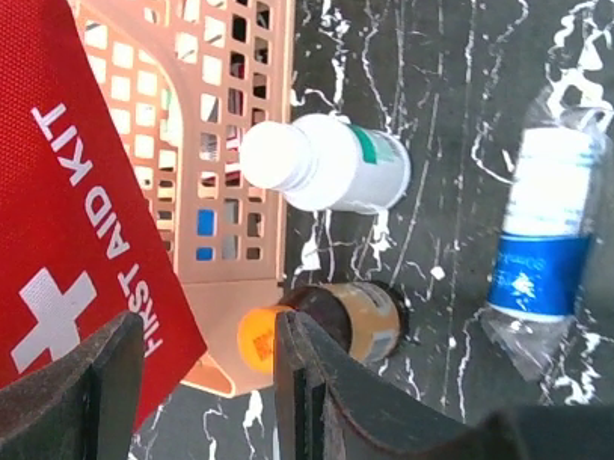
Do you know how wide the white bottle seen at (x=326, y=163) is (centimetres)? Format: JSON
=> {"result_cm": 4.4}
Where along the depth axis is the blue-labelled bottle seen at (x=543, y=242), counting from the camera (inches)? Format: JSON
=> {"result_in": 9.8}
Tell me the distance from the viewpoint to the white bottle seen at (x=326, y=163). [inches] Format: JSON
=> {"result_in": 10.4}
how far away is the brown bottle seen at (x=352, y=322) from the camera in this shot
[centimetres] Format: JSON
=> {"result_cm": 27.6}
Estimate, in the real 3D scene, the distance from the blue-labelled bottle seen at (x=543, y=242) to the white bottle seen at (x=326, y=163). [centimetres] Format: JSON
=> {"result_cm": 9.7}
